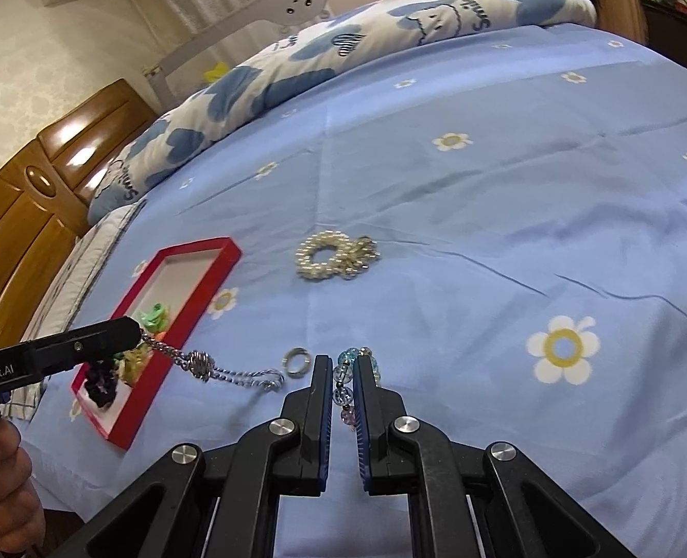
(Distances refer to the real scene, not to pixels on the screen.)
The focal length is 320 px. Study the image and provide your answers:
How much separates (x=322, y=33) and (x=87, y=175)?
1157 mm

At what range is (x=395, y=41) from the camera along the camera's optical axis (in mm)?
695

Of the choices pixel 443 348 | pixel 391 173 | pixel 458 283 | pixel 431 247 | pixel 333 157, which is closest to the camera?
pixel 443 348

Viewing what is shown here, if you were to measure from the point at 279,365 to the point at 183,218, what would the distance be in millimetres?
484

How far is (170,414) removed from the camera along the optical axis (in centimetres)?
25.5

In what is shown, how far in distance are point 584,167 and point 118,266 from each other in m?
0.879

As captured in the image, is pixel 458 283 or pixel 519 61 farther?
pixel 519 61

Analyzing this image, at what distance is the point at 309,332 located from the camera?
25.8cm

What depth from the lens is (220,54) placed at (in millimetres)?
1299

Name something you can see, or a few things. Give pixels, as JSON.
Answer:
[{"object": "small metal ring", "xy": [296, 360]}, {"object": "chain", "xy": [199, 365]}]

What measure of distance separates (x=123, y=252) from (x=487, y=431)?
845mm

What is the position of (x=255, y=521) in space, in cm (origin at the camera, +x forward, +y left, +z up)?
(4.7, 1.7, -4.8)

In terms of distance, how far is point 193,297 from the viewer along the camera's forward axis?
1.086 feet

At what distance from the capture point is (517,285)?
0.654 feet

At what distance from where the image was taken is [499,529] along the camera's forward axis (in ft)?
0.155

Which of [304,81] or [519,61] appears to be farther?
[304,81]

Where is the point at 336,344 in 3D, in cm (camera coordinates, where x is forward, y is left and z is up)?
(23.9, 0.6, -5.0)

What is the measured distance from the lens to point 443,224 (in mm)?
276
